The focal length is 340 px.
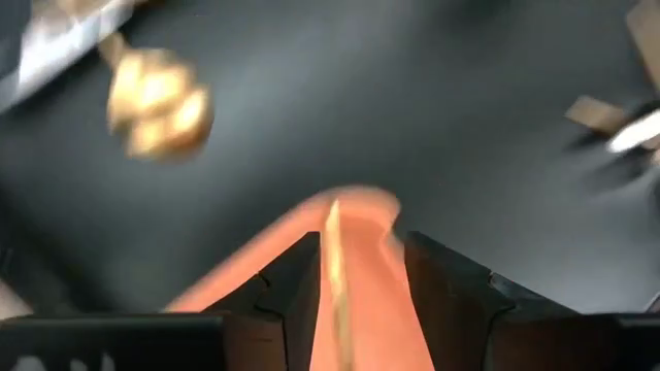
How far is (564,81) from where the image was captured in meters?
0.277

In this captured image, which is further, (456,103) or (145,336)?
(456,103)

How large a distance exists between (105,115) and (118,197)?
4.7 centimetres

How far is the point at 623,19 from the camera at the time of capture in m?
0.296

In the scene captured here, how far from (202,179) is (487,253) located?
0.685ft

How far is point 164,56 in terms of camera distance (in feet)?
0.646

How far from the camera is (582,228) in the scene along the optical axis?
0.276 meters

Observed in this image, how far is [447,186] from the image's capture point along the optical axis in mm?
244

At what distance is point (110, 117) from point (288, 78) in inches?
4.17

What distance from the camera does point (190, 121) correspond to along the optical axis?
0.195 meters

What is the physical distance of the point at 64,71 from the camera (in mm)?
183

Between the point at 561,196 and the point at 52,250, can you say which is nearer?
the point at 52,250

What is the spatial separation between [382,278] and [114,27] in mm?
221

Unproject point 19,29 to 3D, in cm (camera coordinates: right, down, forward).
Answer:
(-16.9, -8.6, 17.8)

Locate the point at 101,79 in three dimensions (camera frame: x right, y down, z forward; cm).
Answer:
(-13.2, -6.2, 18.8)

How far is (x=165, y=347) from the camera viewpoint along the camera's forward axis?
1.40 inches

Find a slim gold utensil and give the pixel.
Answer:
(332, 262)

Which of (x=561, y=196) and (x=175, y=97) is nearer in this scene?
(x=175, y=97)
